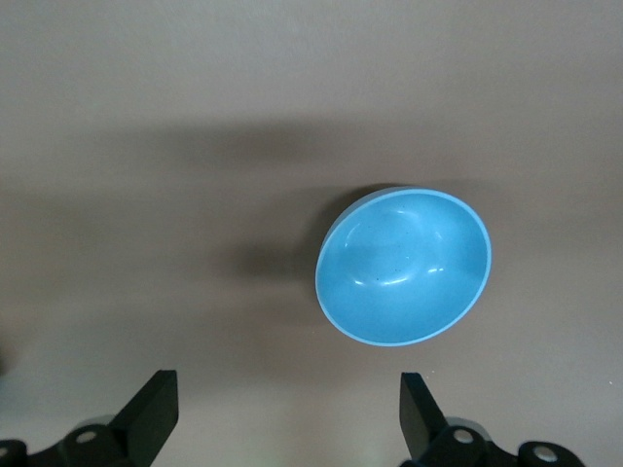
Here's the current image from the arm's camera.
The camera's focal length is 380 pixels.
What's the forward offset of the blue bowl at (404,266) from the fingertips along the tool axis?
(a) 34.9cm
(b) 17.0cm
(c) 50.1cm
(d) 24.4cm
b
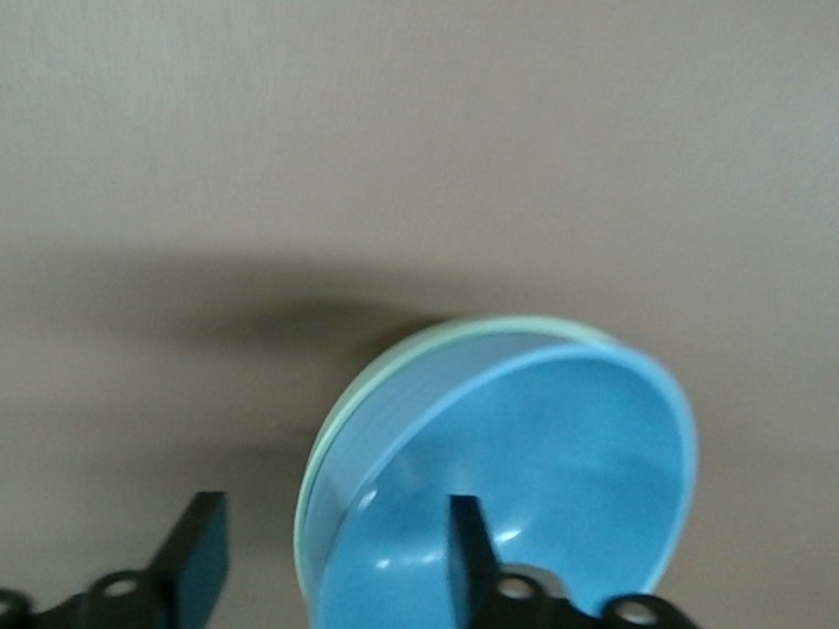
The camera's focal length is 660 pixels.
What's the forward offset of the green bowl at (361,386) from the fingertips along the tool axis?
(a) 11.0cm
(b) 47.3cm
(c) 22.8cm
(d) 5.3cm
d
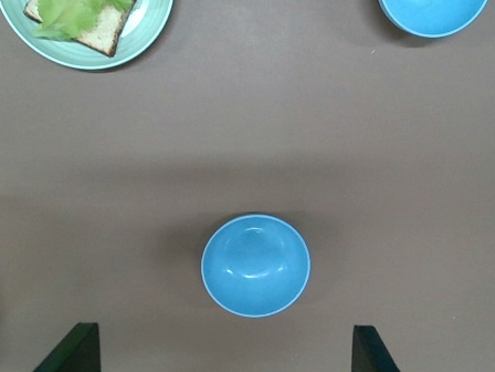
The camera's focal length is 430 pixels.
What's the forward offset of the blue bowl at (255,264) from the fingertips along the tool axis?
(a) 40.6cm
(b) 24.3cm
a
